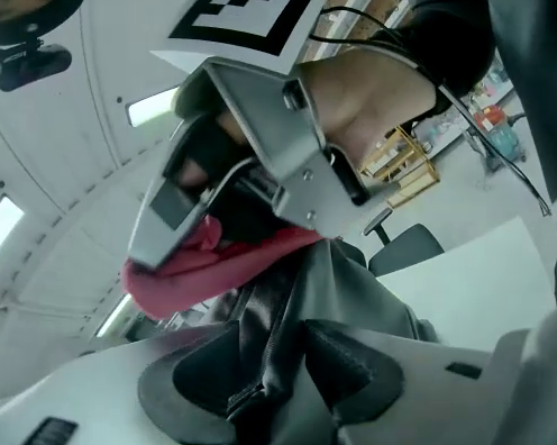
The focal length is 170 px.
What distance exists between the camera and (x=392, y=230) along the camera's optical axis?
1.840 metres

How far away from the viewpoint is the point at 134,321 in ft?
10.563

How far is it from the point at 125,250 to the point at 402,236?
366.0 cm

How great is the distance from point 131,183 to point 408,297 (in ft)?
8.932

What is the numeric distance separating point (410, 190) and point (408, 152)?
0.446 metres

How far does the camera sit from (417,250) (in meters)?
0.819

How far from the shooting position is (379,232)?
108.5 cm

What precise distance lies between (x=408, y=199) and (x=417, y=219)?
398 mm

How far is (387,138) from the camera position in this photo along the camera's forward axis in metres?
1.774

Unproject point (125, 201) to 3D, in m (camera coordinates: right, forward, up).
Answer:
(-2.030, 1.788, 0.320)

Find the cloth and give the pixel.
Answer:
(192, 273)

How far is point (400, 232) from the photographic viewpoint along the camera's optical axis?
1697 millimetres

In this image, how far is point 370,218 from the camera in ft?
8.135

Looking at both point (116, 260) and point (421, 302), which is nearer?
point (421, 302)

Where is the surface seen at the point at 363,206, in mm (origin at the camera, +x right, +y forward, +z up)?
(65, 124, 13)

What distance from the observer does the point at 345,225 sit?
12.5cm

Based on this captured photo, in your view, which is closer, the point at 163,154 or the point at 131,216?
the point at 163,154

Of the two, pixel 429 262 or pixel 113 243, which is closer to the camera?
pixel 429 262
